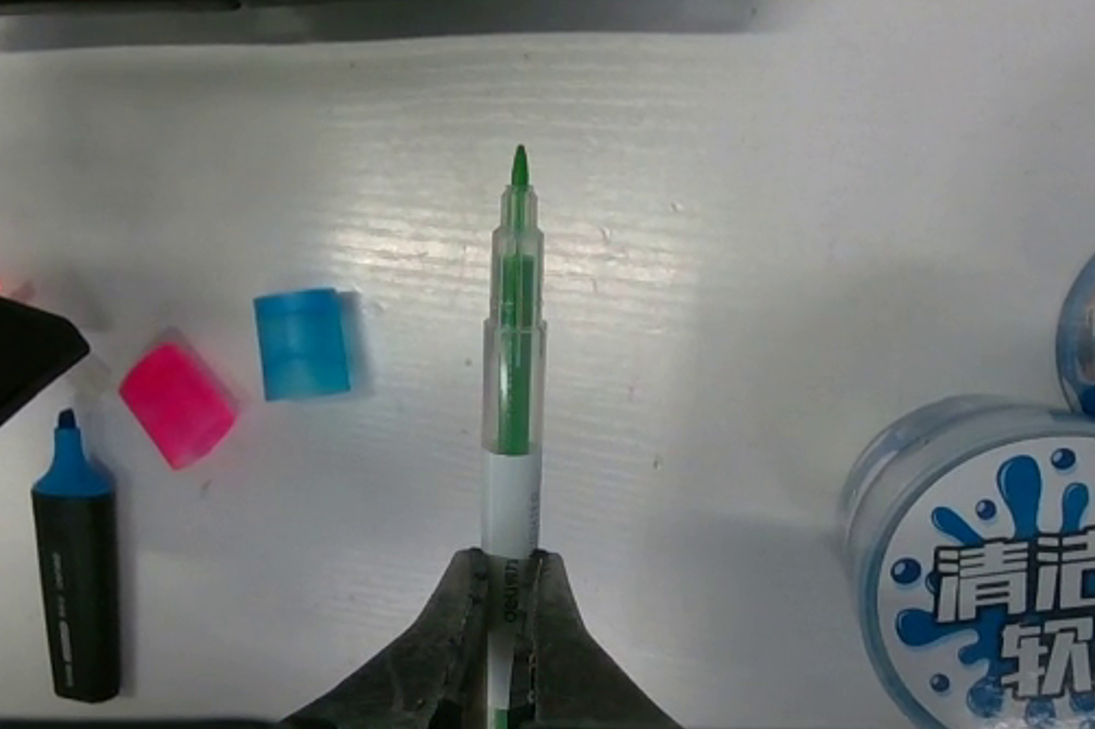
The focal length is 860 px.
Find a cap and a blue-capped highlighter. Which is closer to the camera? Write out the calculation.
Cap: at (303, 357), depth ~ 24.4 cm
Blue-capped highlighter: at (72, 499), depth ~ 27.2 cm
Compare the depths: 24.4 < 27.2
Closer: cap
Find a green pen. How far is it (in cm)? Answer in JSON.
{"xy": [512, 405], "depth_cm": 13.3}
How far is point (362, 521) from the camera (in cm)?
25.9
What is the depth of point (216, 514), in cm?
27.4
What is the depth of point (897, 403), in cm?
21.2
